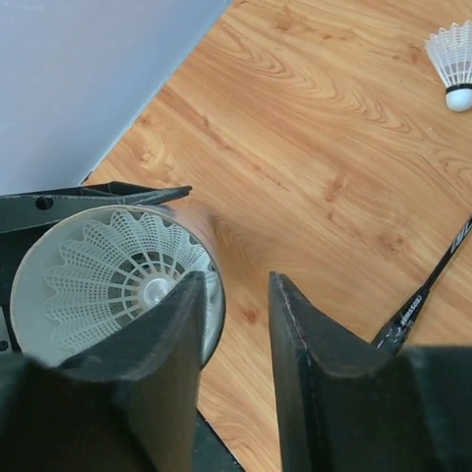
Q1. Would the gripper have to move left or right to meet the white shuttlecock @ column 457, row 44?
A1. right

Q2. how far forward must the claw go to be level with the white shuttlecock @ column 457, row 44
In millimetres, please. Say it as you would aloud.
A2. three hundred twenty-six millimetres

